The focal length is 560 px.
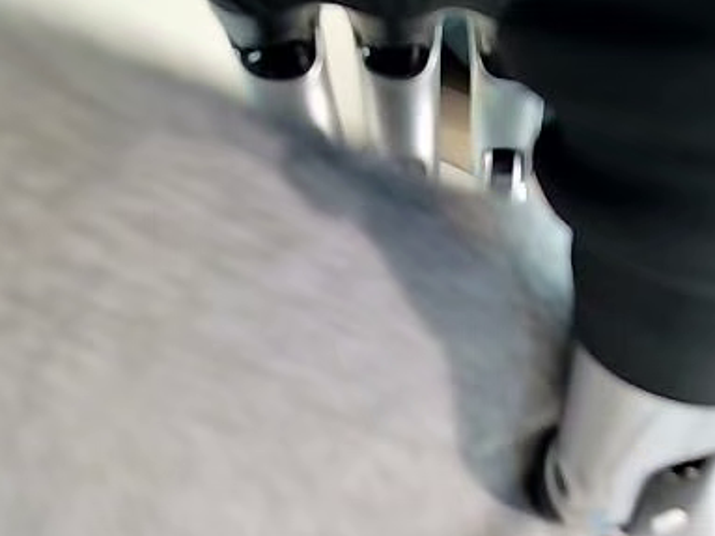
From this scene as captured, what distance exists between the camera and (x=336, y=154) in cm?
15.5

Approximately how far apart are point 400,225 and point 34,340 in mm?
94

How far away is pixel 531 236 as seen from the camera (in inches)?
5.01

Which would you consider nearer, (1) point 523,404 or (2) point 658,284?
(2) point 658,284

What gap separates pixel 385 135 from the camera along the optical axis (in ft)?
0.49

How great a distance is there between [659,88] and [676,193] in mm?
11

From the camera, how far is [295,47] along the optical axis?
135 mm

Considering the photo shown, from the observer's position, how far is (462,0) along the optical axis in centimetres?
7.7

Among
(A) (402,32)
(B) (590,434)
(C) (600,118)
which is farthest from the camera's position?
(A) (402,32)

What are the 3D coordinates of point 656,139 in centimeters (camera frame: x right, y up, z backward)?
(3.2, 1.4, -5.8)

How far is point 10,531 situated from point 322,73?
12.4 cm

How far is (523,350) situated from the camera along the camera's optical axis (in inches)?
4.80

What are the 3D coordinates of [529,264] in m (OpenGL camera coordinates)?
(0.039, 0.001, -0.124)

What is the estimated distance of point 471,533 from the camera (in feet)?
0.44

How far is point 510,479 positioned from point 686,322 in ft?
0.26

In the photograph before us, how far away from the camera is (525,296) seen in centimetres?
12.1

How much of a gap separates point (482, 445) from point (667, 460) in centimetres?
5.5

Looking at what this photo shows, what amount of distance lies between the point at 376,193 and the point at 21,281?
9.1 cm

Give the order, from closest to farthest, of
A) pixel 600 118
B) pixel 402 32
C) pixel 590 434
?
pixel 600 118
pixel 590 434
pixel 402 32

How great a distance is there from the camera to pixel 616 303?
0.07 m

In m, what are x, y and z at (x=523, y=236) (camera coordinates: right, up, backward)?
(0.039, 0.008, -0.129)

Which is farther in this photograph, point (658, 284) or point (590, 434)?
point (590, 434)

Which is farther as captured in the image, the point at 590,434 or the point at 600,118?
the point at 590,434
